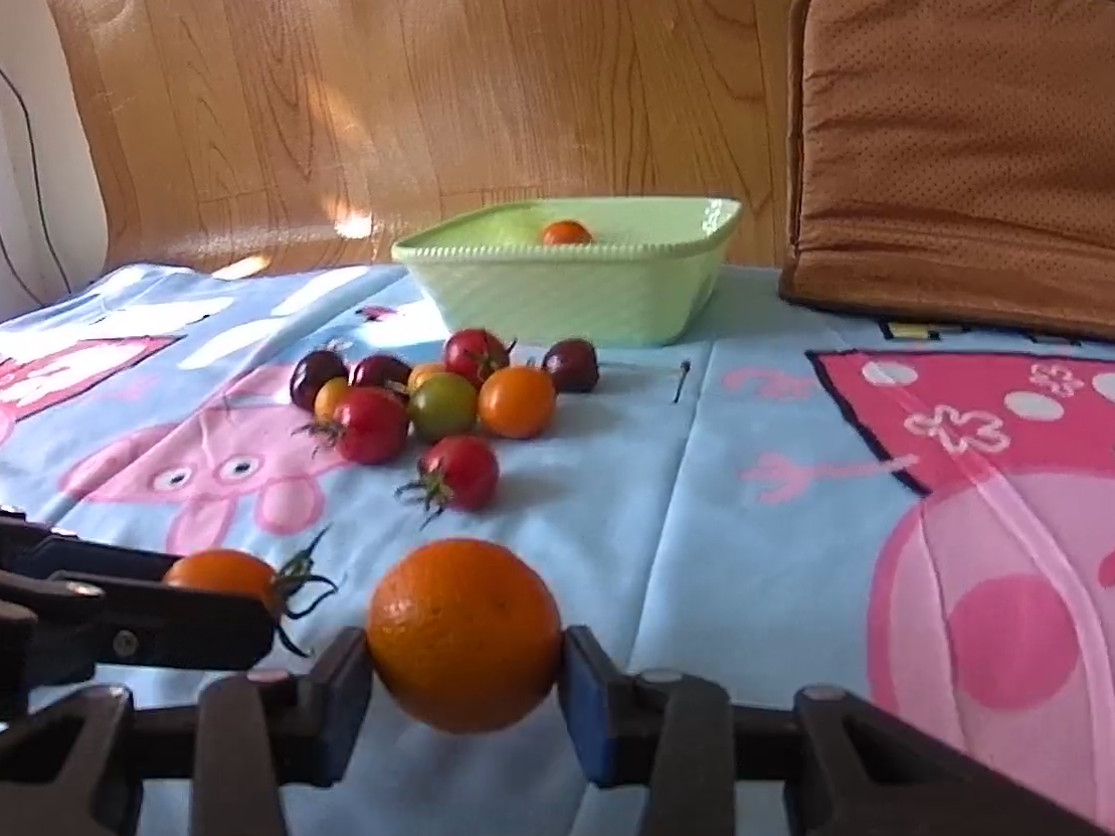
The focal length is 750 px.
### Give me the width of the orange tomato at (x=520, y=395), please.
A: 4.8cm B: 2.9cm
B

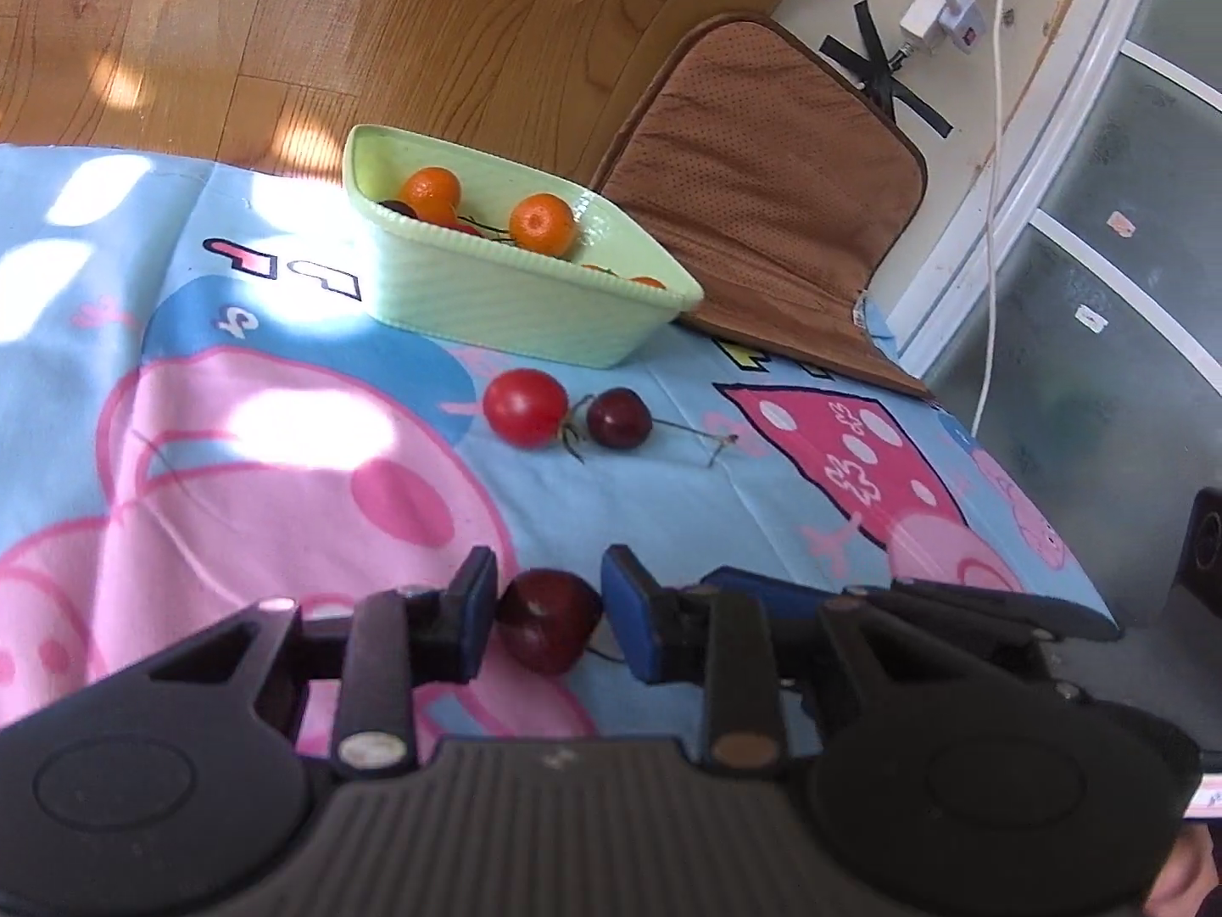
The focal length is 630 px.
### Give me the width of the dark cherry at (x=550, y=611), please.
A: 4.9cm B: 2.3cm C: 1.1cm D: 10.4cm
B

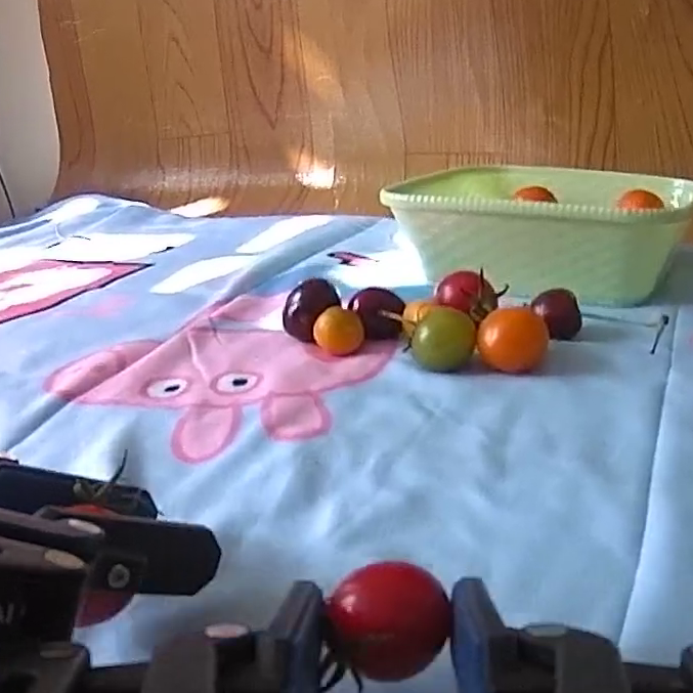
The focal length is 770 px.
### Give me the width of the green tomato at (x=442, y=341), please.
2.6cm

